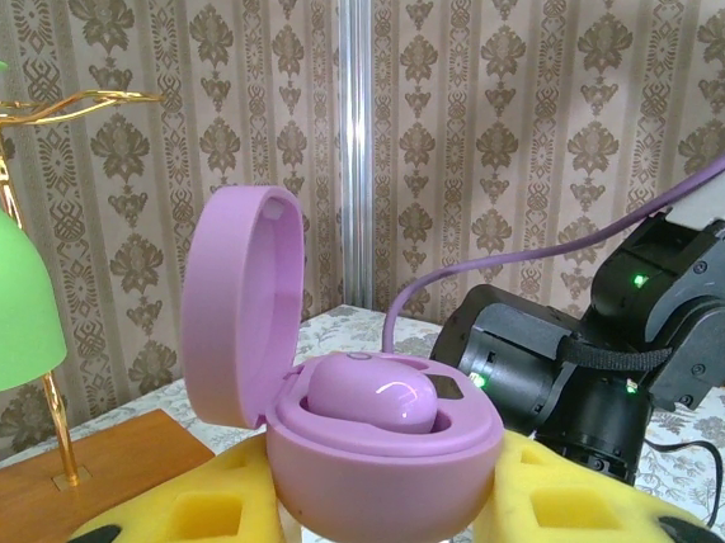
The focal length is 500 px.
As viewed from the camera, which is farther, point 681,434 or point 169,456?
point 681,434

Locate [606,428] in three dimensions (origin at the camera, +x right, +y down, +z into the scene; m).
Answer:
(0.129, 0.083, 0.253)

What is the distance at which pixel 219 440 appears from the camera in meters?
0.516

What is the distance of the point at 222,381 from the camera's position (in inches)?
2.95

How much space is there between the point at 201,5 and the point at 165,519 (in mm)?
693

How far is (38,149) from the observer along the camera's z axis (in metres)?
0.501

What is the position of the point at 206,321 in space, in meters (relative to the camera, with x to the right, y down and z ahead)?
(-0.022, 0.007, 0.072)

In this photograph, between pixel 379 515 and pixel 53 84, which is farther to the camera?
pixel 53 84

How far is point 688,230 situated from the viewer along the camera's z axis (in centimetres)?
24.7

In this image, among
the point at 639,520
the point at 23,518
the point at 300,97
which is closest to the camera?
the point at 639,520

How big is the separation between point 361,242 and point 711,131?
56.4cm

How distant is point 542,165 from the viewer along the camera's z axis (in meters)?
0.736

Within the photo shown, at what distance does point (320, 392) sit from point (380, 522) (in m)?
0.022

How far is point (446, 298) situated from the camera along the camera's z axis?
877 millimetres

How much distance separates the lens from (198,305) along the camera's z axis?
0.235ft

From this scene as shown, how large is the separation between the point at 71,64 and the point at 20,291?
34.7cm

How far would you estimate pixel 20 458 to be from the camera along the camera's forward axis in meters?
0.492

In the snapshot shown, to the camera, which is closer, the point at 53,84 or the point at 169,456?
the point at 169,456

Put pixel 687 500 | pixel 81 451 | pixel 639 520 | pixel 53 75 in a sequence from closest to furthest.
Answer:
pixel 639 520 < pixel 687 500 < pixel 81 451 < pixel 53 75

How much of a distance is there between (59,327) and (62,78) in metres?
0.330

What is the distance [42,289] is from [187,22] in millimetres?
454

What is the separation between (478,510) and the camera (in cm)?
7.7

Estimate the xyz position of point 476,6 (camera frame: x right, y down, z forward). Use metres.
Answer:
(0.172, -0.398, 0.744)
